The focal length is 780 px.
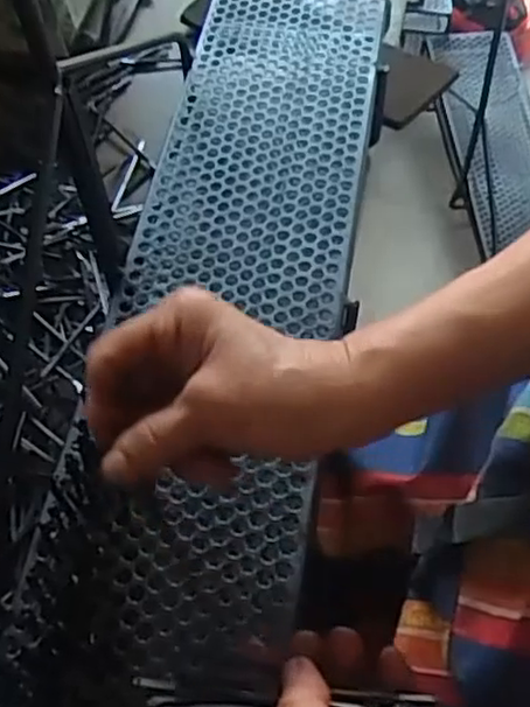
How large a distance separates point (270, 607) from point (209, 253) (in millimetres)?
311

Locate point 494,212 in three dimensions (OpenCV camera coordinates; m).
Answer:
(0.344, -0.213, 1.184)

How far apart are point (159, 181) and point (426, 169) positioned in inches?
27.46

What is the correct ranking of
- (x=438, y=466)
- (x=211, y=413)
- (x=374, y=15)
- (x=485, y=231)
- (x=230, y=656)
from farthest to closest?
(x=485, y=231), (x=374, y=15), (x=438, y=466), (x=230, y=656), (x=211, y=413)

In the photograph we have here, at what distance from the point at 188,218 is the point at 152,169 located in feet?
0.19

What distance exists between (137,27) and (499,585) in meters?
0.60

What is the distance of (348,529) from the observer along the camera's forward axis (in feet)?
1.69

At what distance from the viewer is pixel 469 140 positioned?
118.1 cm

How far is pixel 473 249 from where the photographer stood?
127.4 centimetres

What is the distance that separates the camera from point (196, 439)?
1.064 ft

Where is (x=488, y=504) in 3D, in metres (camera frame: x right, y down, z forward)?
(0.112, 0.075, 0.404)

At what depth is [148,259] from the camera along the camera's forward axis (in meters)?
0.62

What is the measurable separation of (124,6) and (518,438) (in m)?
0.58

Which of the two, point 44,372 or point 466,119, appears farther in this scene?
point 466,119

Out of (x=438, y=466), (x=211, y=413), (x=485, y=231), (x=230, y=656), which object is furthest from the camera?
(x=485, y=231)

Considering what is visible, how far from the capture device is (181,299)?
13.12 inches

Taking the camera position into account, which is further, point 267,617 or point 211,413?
point 267,617

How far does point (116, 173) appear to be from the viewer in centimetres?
64.7

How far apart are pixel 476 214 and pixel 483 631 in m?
0.89

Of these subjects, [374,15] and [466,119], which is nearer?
[374,15]

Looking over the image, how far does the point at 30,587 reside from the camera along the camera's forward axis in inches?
15.81

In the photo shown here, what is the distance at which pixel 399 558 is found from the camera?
487 millimetres

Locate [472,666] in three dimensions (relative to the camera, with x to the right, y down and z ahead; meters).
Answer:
(0.099, 0.149, 0.390)
